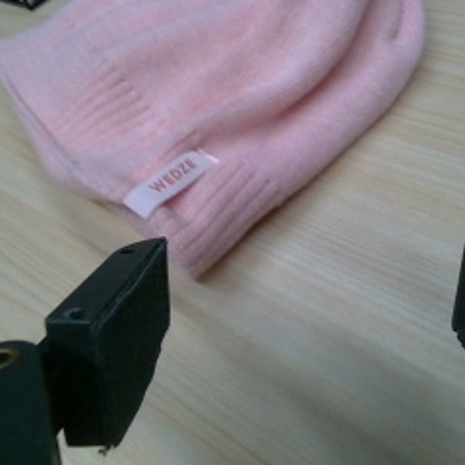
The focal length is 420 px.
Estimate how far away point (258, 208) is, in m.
0.153
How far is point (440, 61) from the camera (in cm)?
19.7
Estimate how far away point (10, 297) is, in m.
0.161
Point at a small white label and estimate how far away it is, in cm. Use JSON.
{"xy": [171, 181], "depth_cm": 14.9}
